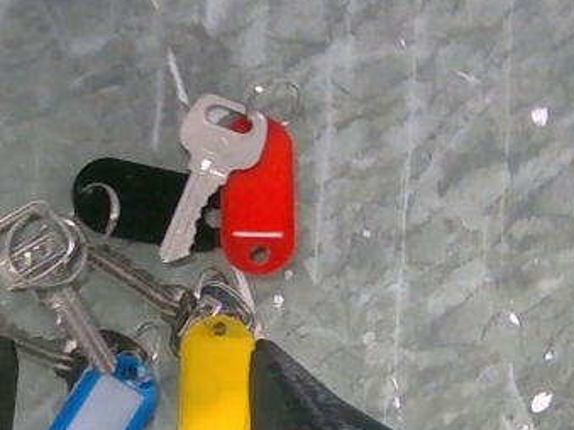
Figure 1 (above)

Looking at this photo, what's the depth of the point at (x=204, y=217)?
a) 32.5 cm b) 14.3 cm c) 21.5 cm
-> c)
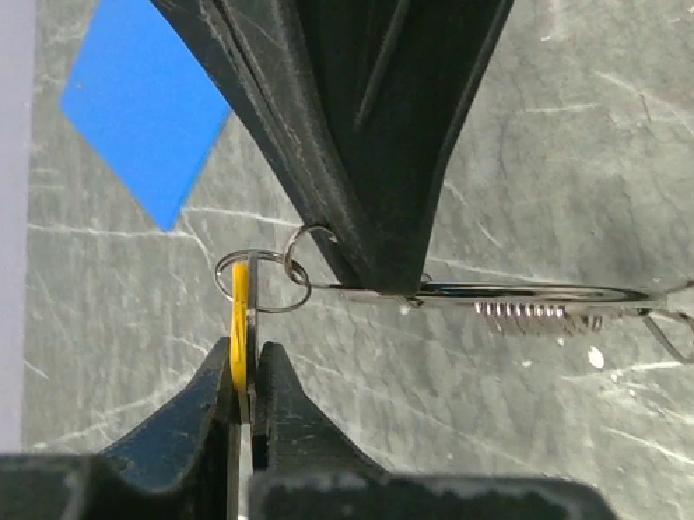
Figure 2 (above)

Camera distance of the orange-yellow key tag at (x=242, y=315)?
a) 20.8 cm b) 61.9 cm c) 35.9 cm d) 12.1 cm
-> d)
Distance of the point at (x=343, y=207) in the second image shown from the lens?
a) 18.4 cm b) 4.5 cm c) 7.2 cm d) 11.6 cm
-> d)
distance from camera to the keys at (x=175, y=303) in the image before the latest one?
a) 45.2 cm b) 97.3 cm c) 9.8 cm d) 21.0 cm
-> d)
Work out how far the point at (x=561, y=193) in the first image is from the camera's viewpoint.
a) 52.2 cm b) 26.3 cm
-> b)
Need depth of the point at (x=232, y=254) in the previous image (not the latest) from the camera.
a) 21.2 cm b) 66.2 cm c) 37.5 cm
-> a)
